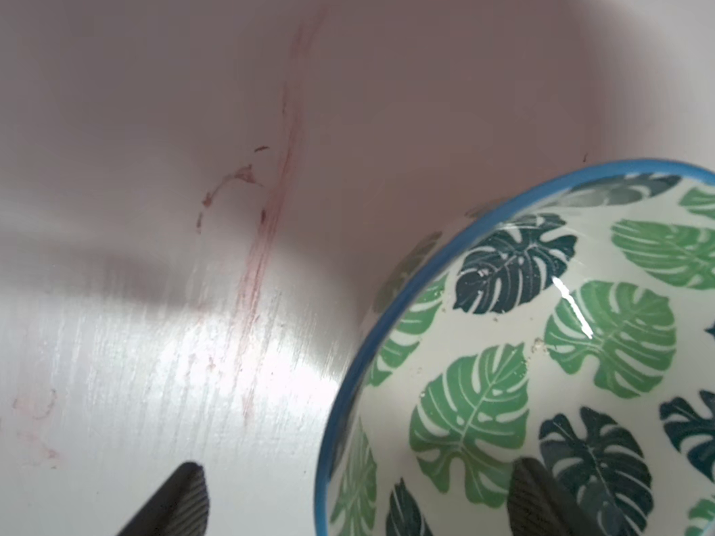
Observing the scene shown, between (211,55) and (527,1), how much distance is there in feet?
0.281

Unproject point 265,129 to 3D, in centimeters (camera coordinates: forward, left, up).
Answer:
(11.4, 2.4, 3.4)

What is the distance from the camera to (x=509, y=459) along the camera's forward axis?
15.6 centimetres

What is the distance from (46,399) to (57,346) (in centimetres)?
1.5

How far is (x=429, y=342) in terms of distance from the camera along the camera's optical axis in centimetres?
14.4

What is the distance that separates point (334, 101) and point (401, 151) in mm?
23

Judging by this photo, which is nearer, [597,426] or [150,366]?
[150,366]

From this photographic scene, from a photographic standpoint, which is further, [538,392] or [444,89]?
[538,392]

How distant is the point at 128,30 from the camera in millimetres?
98

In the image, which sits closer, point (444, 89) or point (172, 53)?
point (172, 53)

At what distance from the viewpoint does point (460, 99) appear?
0.125 m

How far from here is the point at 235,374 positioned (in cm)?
13.7

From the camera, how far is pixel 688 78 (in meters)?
0.142

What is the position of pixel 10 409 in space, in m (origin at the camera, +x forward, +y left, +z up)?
(0.123, 0.091, -0.034)

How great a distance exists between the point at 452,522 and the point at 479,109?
11.3 centimetres

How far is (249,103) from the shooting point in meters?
0.111

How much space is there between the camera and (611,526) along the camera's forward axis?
143mm

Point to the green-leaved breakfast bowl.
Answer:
[594,353]
